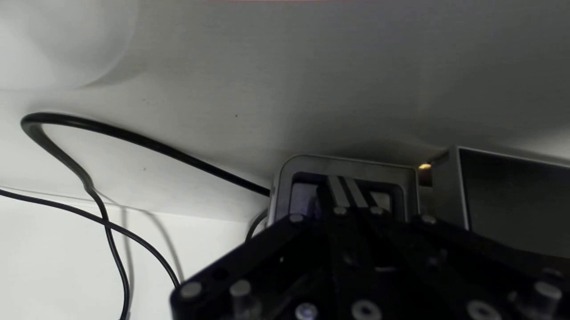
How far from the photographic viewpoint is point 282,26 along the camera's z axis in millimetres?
107

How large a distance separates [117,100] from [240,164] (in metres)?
0.096

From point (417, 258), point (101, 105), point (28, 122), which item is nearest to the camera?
point (417, 258)

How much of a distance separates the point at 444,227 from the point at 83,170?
1.017 feet

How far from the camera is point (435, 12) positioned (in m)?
0.096

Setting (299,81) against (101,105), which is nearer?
(299,81)

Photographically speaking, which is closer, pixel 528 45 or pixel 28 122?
pixel 528 45

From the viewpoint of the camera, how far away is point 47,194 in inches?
15.83

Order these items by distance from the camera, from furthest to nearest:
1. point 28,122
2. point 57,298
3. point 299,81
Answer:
1. point 57,298
2. point 28,122
3. point 299,81

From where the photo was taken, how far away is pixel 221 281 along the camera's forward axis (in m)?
0.089

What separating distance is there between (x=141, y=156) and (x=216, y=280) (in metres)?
0.182

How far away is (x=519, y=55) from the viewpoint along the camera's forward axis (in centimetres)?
10.8

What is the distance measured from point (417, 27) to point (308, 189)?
3.66 inches

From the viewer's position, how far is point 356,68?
0.404 ft

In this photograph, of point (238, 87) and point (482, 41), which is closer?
point (482, 41)

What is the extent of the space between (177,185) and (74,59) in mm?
202

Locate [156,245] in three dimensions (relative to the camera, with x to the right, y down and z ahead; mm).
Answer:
(-178, 124, 438)

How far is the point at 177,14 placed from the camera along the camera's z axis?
10.7cm

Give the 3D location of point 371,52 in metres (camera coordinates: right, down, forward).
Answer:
(0.034, -0.040, 0.114)

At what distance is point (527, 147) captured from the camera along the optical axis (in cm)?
16.7

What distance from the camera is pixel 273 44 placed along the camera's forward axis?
115 mm

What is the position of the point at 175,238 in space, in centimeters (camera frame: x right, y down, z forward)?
(-15.3, 11.6, 44.4)

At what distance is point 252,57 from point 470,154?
12.9cm
